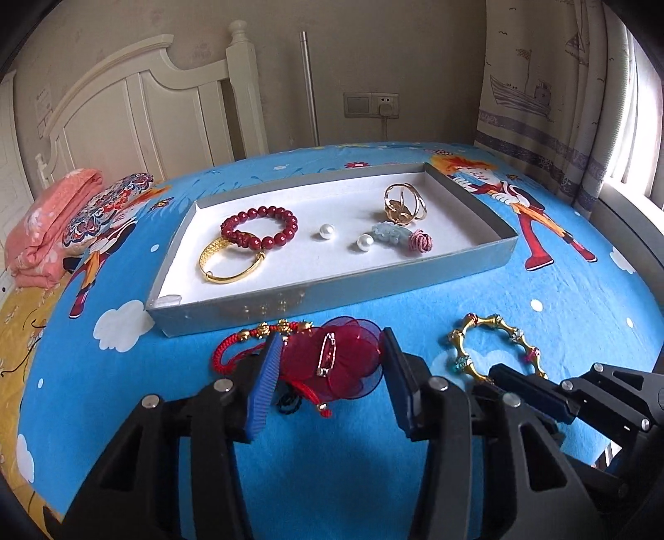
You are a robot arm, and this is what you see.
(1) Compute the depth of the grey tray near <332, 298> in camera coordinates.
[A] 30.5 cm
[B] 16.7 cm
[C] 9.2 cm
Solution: B
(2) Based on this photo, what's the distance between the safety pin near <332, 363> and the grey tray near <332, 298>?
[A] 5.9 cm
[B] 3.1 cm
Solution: A
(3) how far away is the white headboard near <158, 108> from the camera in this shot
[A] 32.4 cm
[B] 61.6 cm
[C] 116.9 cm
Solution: B
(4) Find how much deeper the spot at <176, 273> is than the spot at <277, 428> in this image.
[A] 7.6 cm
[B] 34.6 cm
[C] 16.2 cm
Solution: A
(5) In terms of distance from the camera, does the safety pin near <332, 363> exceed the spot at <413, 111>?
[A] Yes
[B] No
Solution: B
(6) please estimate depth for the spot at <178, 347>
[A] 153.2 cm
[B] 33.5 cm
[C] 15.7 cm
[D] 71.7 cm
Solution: C
